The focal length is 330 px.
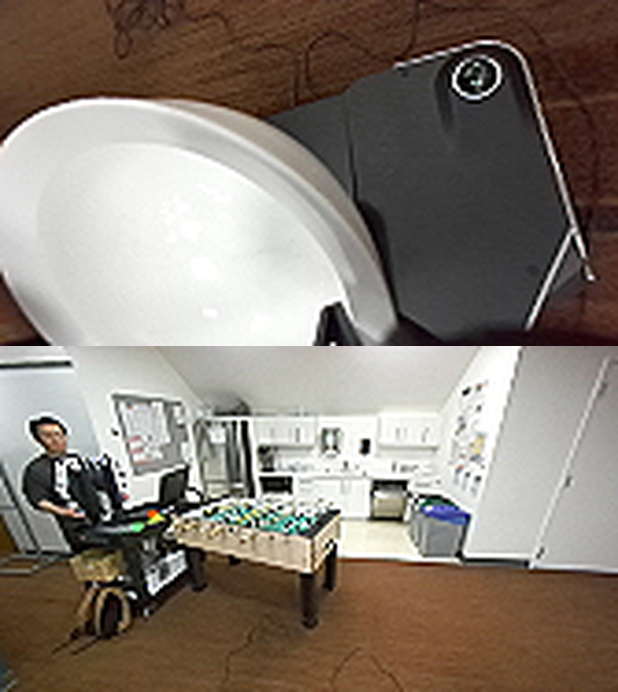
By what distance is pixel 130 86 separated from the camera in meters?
0.903

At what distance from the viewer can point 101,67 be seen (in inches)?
36.93

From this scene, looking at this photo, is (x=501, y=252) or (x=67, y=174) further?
(x=501, y=252)

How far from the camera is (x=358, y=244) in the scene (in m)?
0.121

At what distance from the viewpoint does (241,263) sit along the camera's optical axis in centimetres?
15.8

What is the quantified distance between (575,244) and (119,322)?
401mm

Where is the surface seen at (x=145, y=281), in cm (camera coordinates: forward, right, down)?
(17.0, -8.3, 5.6)

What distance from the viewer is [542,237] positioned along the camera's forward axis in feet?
1.143

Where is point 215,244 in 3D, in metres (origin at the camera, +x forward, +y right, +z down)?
(0.159, -0.045, 0.034)

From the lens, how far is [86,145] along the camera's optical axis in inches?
5.31

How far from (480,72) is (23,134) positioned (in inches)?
17.16

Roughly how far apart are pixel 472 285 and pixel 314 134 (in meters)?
0.317

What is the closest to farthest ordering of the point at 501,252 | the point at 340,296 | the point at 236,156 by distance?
the point at 236,156, the point at 340,296, the point at 501,252

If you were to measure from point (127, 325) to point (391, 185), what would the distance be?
33.7 cm

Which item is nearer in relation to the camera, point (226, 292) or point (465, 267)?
point (226, 292)

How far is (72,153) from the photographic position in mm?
138

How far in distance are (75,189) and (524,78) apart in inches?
17.58

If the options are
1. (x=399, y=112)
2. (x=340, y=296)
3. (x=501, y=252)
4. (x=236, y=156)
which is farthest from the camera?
(x=399, y=112)

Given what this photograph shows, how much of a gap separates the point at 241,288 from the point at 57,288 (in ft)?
0.309

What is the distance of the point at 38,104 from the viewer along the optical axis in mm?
1042

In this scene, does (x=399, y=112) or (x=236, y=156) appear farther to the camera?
(x=399, y=112)

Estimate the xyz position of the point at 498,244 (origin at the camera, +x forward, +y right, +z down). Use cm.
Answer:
(36.8, 21.0, 8.0)

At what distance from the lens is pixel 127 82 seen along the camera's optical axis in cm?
90.7
